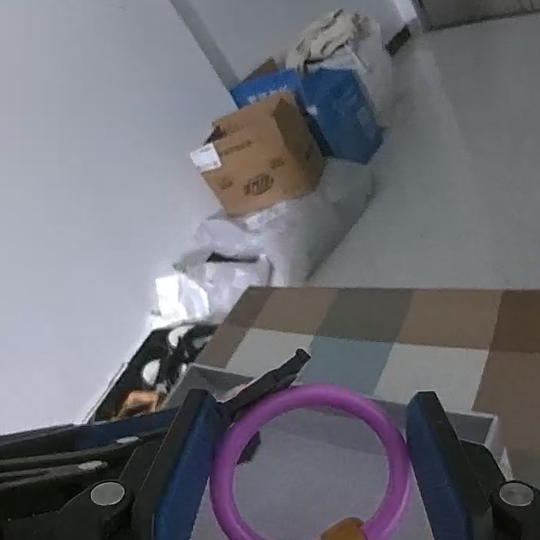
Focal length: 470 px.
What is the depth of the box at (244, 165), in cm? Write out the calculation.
Physical size ≈ 29.0 cm
Edge pixels: (208, 184), (310, 133)
Size in the image = √((310 - 208)² + (184 - 133)²) = 114 px
Distance = focal length × physical size / size in the image = 470 × 29.0 / 114 = 119.6 cm
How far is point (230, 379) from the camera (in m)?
0.254
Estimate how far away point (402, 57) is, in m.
2.059
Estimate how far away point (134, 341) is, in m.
1.105
